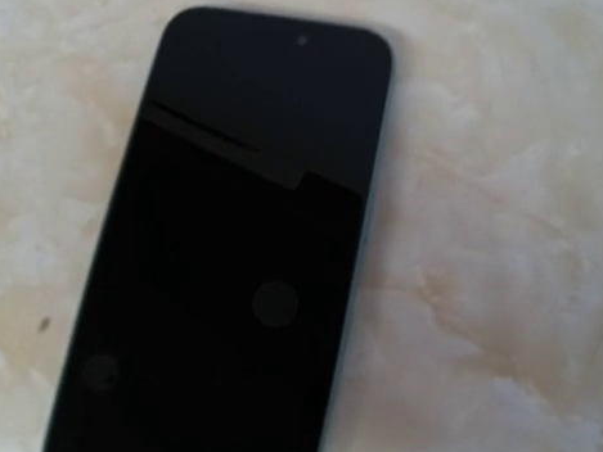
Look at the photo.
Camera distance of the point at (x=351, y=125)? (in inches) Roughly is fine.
7 inches.
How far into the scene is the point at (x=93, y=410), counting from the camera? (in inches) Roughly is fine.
6 inches.
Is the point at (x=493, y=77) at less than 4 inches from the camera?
No.
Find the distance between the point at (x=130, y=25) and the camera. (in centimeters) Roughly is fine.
20 centimeters.
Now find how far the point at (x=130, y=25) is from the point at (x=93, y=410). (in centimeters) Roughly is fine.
12 centimeters.
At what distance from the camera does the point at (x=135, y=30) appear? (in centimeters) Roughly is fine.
20 centimeters.
